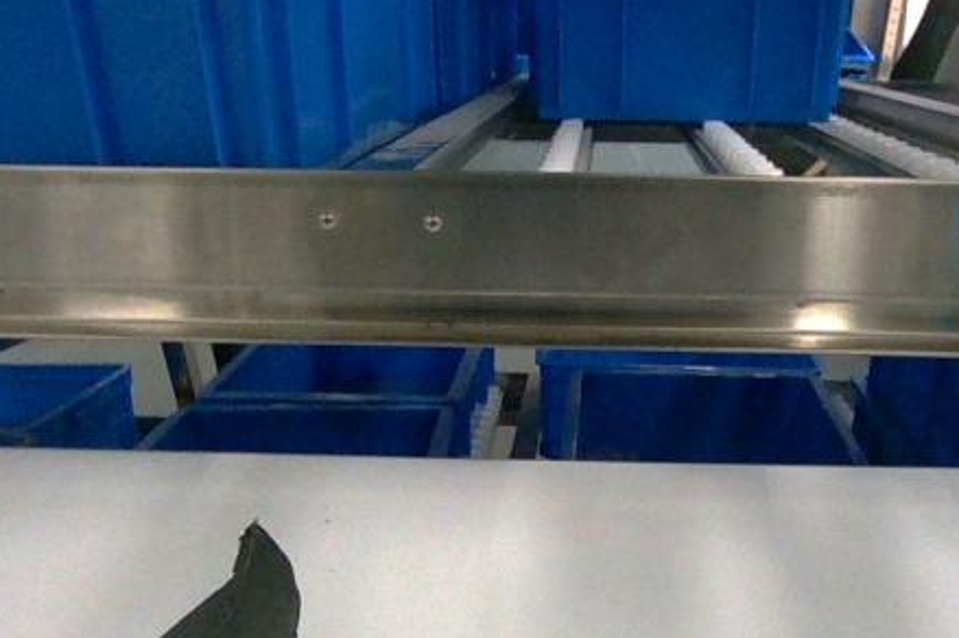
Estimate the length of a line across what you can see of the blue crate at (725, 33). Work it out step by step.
Real span ≈ 31.3 cm
Endpoints: (534, 33), (844, 33)
Span in pixels = 844 - 534 = 310 px
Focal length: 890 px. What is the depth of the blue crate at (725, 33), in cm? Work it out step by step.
Distance from the camera = focal length · real span / span in pixels = 890 · 31.3 / 310 = 89.9 cm
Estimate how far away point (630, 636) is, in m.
0.433
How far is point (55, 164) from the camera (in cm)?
47.5
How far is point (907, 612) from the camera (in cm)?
45.1
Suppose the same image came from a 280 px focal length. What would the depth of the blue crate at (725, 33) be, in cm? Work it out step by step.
Distance from the camera = focal length · real span / span in pixels = 280 · 31.3 / 310 = 28.3 cm
